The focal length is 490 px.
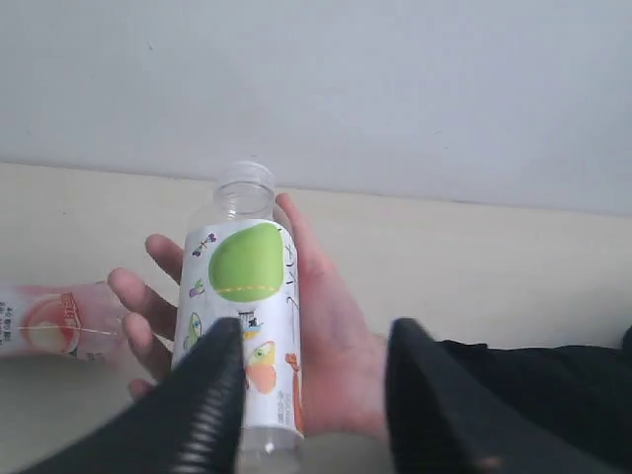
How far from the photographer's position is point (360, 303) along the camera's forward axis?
1.598 feet

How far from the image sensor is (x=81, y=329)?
0.390 metres

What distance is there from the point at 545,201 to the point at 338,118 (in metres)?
0.277

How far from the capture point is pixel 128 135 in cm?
52.9

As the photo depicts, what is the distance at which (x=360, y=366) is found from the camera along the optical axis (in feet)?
0.767

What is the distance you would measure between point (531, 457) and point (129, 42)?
0.463 metres

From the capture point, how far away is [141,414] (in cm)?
7.5

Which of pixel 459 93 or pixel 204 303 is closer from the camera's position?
pixel 204 303

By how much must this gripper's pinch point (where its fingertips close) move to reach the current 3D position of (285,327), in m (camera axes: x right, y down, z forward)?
(-0.013, 0.010, 0.074)

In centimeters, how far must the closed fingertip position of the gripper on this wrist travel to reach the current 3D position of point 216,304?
7.9

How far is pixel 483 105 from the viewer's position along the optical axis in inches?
18.73

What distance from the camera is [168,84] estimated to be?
474 millimetres

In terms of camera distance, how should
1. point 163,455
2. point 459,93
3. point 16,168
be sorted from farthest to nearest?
point 16,168, point 459,93, point 163,455

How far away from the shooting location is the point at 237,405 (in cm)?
10.6

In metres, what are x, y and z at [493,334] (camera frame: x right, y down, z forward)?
(0.175, 0.114, 0.480)

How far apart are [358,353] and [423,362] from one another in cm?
14.9

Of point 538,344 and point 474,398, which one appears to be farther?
point 538,344

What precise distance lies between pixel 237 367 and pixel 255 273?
9.3 cm

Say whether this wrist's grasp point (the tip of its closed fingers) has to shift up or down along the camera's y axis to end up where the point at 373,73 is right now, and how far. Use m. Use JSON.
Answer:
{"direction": "up", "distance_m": 0.168}

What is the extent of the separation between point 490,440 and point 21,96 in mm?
554

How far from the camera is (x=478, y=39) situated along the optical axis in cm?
42.1

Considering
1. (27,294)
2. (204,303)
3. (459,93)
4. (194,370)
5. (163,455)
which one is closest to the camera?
(163,455)

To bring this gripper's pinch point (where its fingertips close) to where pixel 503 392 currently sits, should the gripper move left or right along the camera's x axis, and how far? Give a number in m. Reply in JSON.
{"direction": "right", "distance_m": 0.099}

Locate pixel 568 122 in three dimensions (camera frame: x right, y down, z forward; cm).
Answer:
(25.3, -9.5, 48.9)

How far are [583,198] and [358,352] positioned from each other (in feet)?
1.502

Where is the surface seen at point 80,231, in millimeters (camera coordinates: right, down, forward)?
(-246, 14, 516)

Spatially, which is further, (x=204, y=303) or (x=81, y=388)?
(x=81, y=388)
